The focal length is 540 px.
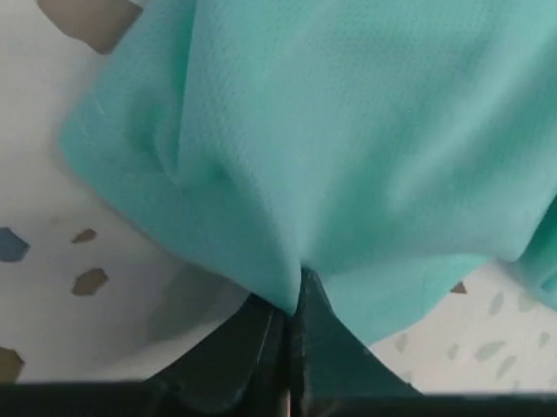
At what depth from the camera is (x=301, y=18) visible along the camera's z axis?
105mm

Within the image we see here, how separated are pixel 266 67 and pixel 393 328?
4.17 inches

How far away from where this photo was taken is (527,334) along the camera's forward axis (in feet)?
0.749

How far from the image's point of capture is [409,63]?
4.67 inches

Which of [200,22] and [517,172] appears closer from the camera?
[200,22]

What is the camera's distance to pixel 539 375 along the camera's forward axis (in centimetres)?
25.1

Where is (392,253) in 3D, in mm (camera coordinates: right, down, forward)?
(32, 13, 148)

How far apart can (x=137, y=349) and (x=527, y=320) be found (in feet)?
0.543

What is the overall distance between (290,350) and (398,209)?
0.194ft

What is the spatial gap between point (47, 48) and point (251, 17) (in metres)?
0.039

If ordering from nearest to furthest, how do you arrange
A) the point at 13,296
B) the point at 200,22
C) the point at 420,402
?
the point at 420,402, the point at 200,22, the point at 13,296

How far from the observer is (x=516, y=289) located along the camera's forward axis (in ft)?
0.684

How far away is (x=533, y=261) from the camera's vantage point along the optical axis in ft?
0.554

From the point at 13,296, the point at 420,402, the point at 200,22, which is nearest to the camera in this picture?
the point at 420,402

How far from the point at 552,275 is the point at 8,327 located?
16.0 cm

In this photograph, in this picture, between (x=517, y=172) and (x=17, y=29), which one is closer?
(x=17, y=29)

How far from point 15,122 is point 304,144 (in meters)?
0.059

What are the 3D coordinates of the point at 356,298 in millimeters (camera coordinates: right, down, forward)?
(24, 27, 161)

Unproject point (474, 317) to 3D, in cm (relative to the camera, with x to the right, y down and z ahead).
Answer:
(7.7, 4.3, 20.5)

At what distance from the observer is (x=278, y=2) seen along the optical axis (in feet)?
0.332

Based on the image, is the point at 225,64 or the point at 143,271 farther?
the point at 143,271

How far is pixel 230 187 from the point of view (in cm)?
11.4

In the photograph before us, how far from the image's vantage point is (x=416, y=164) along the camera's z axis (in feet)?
0.432
